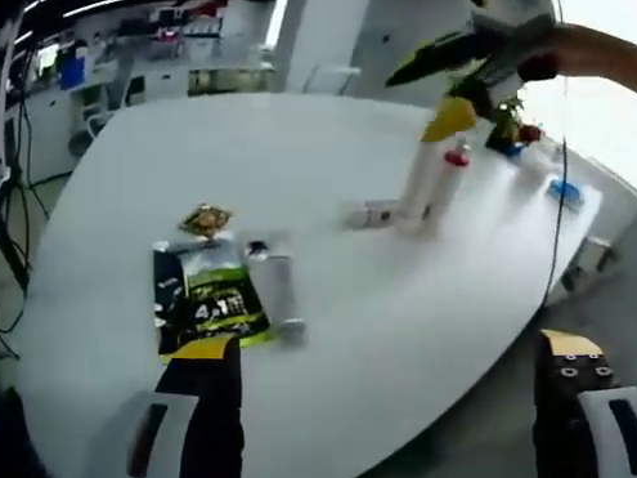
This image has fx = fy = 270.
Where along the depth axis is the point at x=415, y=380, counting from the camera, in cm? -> About 21.9 centimeters.
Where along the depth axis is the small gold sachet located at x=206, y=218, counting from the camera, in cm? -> About 36.4 centimeters.
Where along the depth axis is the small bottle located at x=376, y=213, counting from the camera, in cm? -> About 38.7 centimeters.
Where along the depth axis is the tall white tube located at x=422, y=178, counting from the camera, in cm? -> About 33.6 centimeters.
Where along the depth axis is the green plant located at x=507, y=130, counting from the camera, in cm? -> About 85.3 centimeters.
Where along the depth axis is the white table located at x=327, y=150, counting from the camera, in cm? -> About 61.4 centimeters.
